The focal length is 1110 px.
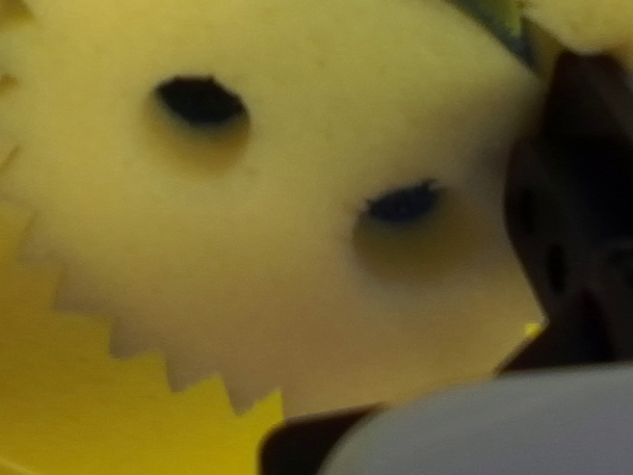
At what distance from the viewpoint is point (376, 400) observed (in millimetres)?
182

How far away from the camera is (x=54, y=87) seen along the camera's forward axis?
15.1 cm

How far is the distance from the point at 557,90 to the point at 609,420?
8.4 centimetres

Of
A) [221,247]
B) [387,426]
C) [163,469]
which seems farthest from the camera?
[163,469]

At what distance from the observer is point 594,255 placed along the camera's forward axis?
0.120 m

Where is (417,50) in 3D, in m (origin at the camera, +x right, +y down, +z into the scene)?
(0.013, -0.025, 0.148)

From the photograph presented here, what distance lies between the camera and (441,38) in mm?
147

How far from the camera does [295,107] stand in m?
0.153

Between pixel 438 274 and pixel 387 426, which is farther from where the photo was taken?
pixel 438 274

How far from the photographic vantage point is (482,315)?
6.83 inches

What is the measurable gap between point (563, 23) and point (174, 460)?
0.415 feet

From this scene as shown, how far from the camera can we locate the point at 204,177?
161 millimetres

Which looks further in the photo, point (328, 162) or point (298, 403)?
point (298, 403)

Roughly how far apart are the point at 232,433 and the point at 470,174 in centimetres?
9.3

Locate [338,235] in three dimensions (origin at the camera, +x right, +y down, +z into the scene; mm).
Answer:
(3, 0, 166)

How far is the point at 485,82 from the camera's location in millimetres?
151

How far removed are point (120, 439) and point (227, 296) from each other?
66 millimetres
